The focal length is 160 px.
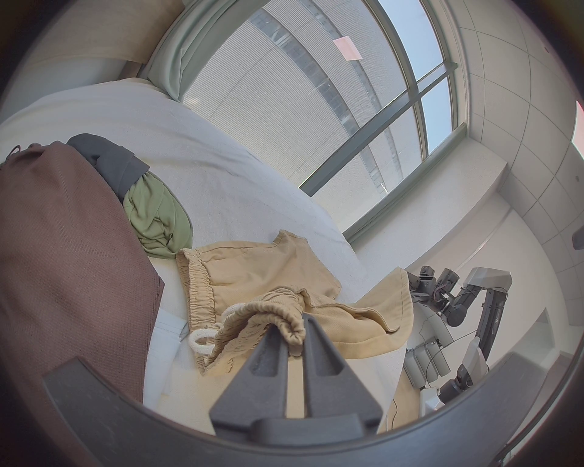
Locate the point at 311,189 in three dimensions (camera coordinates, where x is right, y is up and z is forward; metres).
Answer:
(0.187, 0.420, 1.436)

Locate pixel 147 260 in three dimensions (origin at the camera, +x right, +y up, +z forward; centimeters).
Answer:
(-17.3, -3.1, 14.5)

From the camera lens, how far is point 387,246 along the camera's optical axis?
1.836m

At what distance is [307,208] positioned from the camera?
1056mm

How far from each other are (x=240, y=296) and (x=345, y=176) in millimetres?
1598

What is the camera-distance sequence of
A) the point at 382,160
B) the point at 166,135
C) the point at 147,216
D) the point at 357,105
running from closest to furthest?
1. the point at 147,216
2. the point at 166,135
3. the point at 357,105
4. the point at 382,160

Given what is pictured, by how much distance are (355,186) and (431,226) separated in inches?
43.65

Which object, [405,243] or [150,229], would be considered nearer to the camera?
[150,229]

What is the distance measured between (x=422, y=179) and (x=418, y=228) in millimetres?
681

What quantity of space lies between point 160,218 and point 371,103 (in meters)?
1.727

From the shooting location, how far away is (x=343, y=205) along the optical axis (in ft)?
5.856

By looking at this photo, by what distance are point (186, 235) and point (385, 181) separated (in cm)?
213.6

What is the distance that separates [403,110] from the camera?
1033 millimetres

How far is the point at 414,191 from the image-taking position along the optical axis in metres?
1.724

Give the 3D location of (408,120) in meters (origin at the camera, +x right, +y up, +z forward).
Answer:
(1.278, 1.247, 1.229)

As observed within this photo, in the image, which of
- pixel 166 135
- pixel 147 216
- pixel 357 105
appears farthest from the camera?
pixel 357 105

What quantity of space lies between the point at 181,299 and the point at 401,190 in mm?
2263

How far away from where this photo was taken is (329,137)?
1.240m

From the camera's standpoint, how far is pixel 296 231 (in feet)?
1.986

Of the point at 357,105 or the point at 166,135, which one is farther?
the point at 357,105

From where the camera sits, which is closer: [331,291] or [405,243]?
[331,291]

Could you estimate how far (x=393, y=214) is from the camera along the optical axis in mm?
1859

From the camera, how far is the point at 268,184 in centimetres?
76.0
